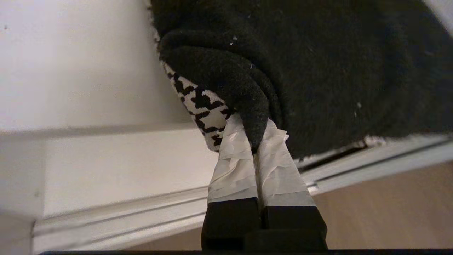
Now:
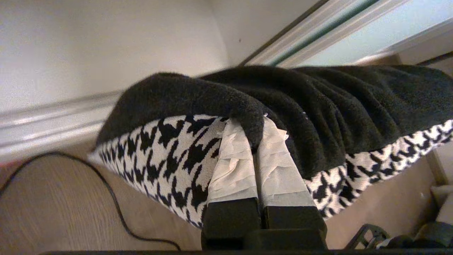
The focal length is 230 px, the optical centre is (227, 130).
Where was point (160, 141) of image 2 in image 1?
moved
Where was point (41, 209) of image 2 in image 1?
out of view
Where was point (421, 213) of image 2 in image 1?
out of view
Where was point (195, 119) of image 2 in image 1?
moved
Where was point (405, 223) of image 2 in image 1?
out of view
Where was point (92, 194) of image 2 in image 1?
out of view
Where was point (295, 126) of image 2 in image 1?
moved
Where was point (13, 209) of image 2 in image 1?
out of view
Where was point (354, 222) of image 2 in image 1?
out of view
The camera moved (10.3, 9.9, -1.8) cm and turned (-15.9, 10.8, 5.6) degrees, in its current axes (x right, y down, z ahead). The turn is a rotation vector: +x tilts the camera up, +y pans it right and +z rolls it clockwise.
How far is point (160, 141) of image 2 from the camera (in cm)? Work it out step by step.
Same point in image 1: it moved, so can't triangulate
Estimated depth ≈ 17.2 cm
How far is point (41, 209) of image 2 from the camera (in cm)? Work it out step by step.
Same point in image 1: out of view, so can't triangulate
Estimated depth ≈ 57.7 cm
